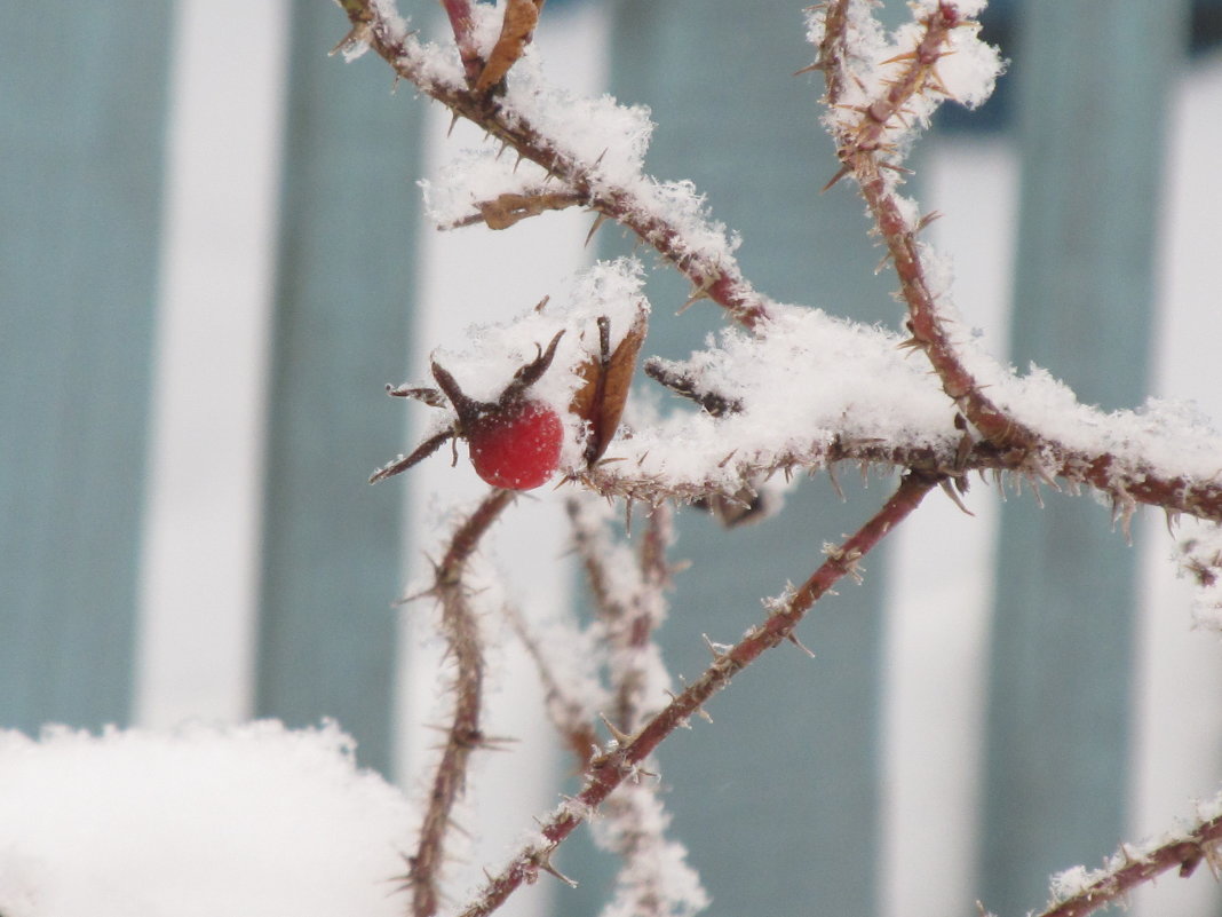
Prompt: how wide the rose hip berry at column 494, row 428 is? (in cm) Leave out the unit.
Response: 1.4

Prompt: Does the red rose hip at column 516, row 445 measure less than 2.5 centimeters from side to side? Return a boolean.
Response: true

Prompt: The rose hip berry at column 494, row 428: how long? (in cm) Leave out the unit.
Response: 2.4

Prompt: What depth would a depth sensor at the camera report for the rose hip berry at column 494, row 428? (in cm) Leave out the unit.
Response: 20.8

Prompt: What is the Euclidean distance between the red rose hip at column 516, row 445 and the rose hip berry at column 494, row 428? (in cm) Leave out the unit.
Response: 0.4

